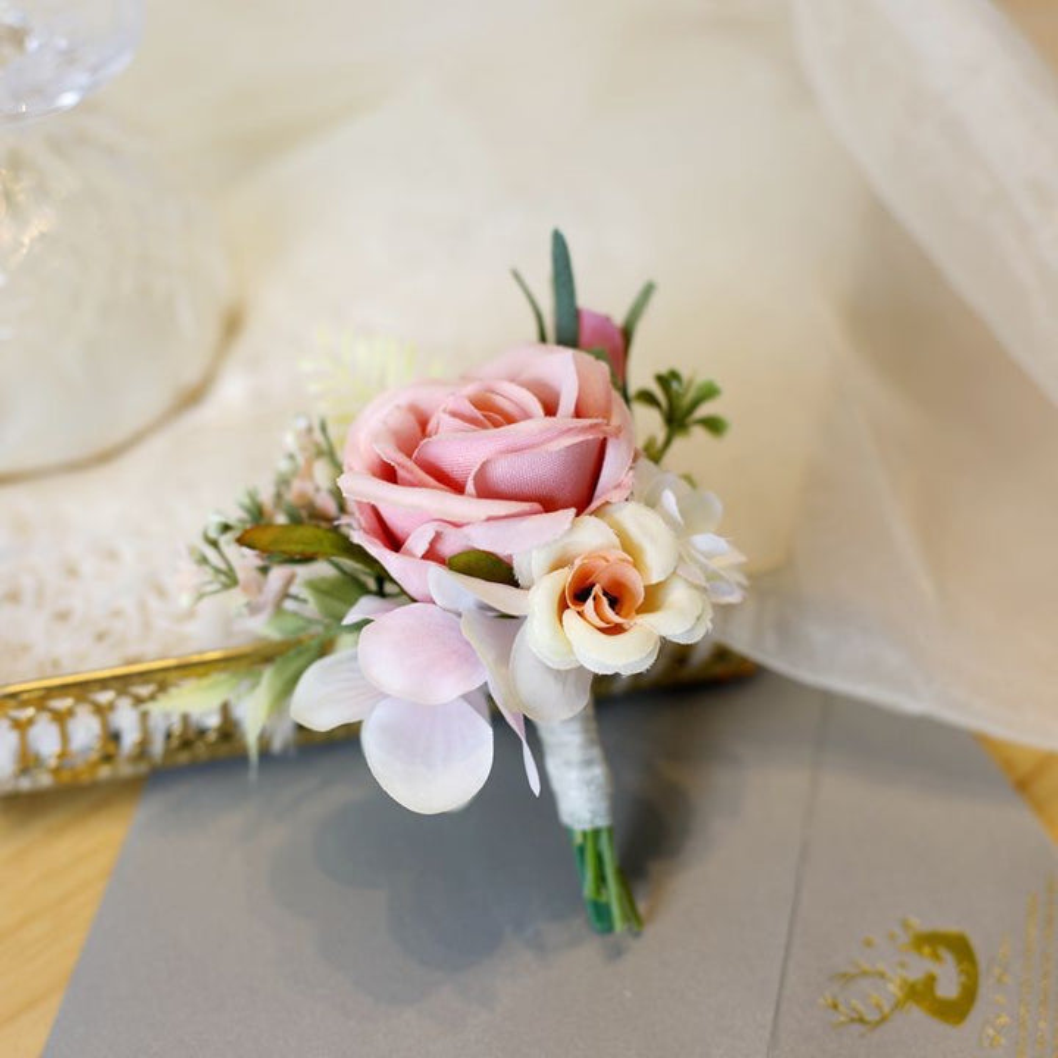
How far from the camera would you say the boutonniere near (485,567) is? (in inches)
11.0 in.

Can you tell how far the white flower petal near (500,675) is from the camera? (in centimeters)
27.5 cm.

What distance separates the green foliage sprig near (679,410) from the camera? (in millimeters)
318 mm.

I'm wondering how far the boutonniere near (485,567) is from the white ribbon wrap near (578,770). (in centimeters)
5.5 cm.

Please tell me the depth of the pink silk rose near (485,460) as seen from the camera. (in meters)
0.277 m.

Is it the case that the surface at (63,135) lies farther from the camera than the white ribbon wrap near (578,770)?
Yes.

